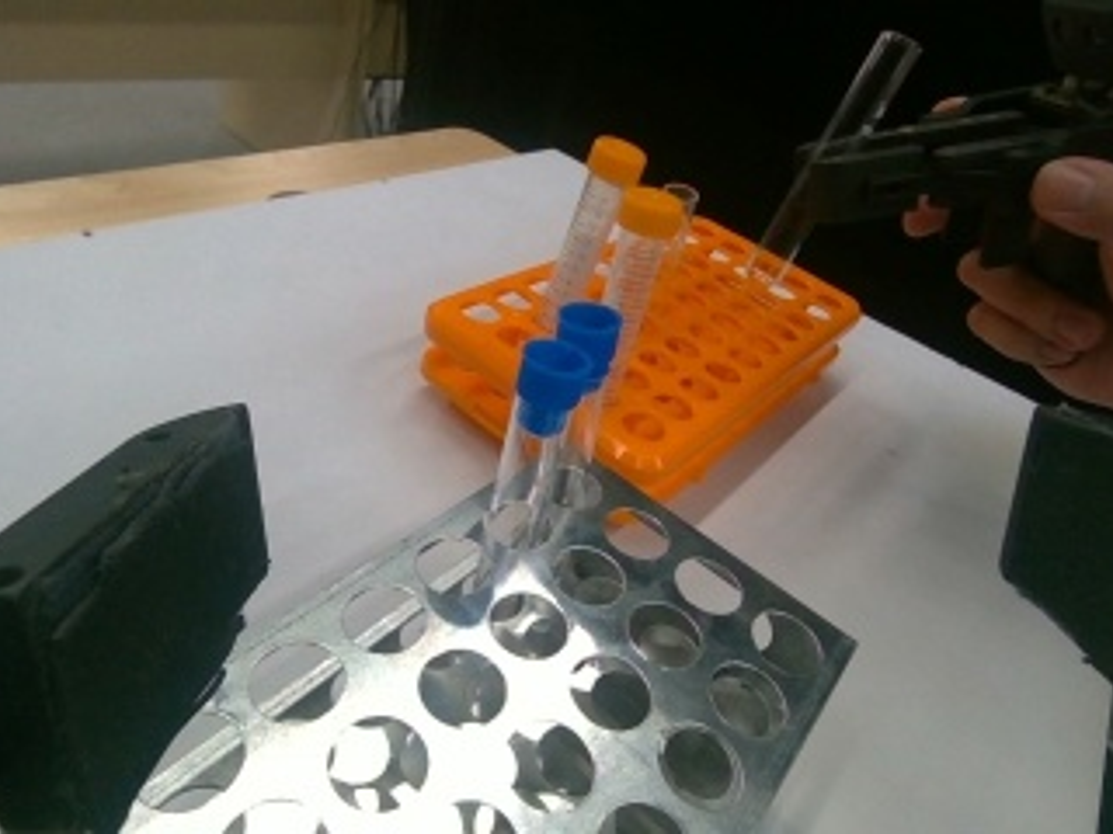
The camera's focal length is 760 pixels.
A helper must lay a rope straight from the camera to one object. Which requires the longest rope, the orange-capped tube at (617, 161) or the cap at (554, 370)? The orange-capped tube.
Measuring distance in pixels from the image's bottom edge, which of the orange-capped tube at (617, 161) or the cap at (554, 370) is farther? The orange-capped tube.
